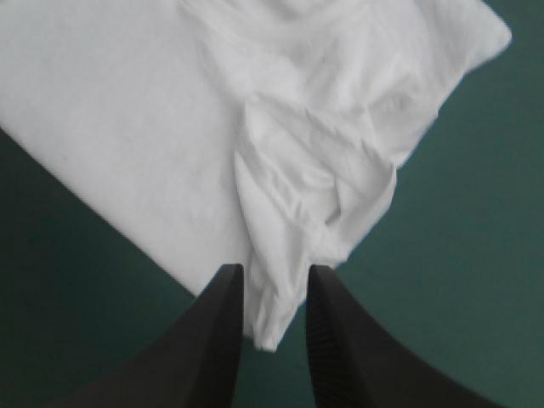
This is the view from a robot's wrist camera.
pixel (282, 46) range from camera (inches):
13
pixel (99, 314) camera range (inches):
12
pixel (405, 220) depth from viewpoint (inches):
13
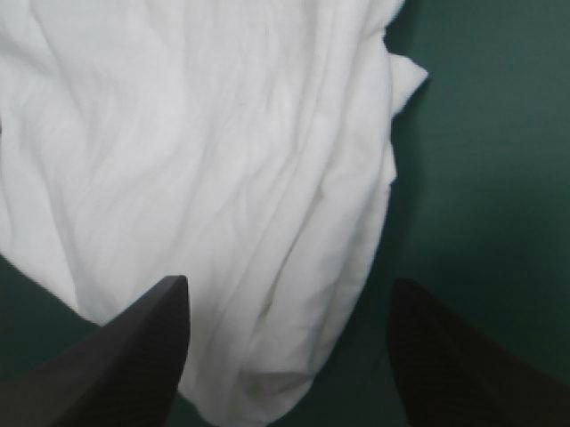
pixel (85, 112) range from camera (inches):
8
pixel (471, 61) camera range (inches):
6
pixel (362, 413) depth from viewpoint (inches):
6
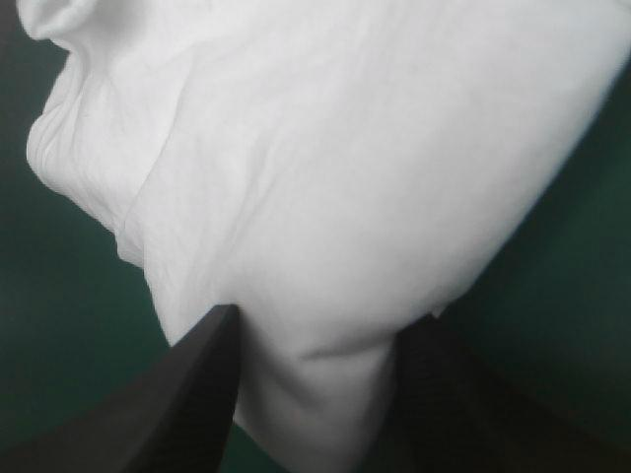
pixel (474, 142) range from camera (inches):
4
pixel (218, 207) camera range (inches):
6
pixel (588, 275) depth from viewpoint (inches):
4
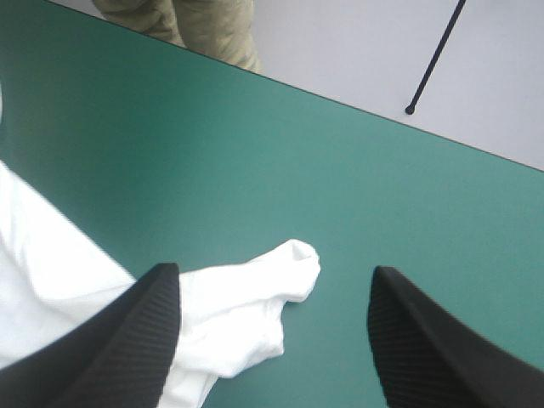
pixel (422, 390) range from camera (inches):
3
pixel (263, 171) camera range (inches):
18
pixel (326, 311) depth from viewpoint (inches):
16
